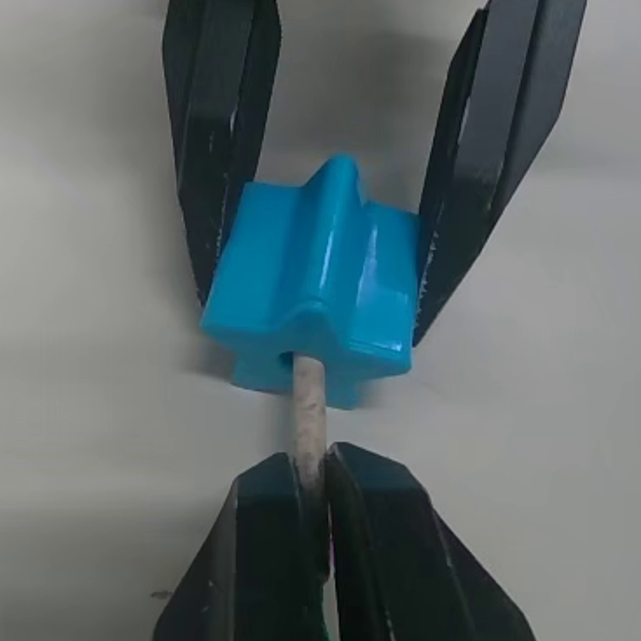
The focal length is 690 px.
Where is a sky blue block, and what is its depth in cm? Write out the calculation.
Location: (315, 278)
Opposite edges: (222, 256), (417, 297)
Span in pixels = sqrt((417 - 222)^2 + (297 - 256)^2) = 199 px
True span: about 3.2 cm
Depth = focal length * true span / span in pixels = 690 * 3.2 / 199 = 11.1 cm
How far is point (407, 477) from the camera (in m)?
0.084
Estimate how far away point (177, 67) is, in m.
0.107
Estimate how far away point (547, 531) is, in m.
0.116
